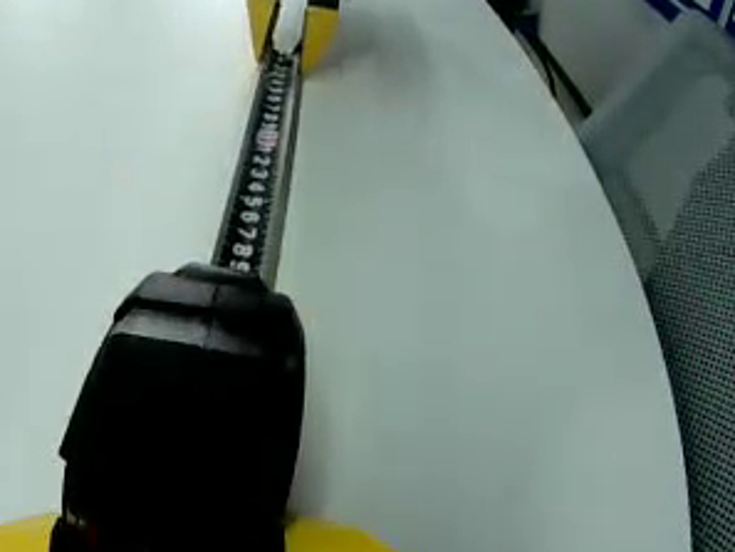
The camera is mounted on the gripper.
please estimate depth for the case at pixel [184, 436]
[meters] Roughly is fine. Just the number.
0.09
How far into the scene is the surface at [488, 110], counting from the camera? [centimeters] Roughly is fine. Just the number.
36
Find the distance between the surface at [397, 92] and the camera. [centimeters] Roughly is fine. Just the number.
34
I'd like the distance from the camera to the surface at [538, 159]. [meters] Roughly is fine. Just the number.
0.33
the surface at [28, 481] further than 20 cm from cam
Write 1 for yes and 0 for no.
0
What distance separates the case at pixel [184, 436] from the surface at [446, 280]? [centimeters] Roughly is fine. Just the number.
17
